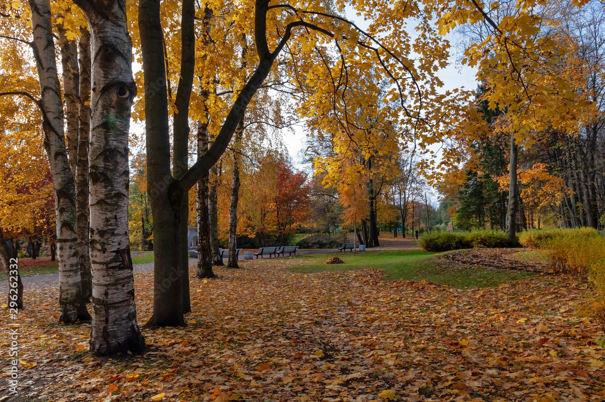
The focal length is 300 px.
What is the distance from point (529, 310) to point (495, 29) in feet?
14.3

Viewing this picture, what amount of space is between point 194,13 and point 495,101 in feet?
15.8

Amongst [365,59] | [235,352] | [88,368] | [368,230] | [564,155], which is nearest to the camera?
[88,368]

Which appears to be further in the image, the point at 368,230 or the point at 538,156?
the point at 368,230

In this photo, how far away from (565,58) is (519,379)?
16890mm

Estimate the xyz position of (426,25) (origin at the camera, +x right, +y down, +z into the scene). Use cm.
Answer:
(217, -307, 532)

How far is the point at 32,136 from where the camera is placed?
370 inches

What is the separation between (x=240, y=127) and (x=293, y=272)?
20.8 ft

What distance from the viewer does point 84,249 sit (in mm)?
6160

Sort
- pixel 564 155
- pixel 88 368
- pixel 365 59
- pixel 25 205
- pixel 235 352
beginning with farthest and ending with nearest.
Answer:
pixel 564 155 → pixel 25 205 → pixel 365 59 → pixel 235 352 → pixel 88 368

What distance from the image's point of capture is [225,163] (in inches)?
508

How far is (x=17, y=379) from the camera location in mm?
2693

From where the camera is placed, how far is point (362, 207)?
1991cm

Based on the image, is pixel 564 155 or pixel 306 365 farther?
pixel 564 155

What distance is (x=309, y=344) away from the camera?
393cm

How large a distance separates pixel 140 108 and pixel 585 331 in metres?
6.66

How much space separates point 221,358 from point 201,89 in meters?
7.63

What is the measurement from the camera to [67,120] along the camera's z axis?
638 cm

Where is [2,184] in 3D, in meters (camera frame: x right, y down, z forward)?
(-10.45, -0.58, 10.55)

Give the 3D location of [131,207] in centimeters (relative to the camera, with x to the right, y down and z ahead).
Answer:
(-2069, 77, 3672)

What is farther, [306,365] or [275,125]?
[275,125]

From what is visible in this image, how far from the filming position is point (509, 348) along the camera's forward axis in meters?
3.48

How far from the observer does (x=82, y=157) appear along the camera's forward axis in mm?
6098
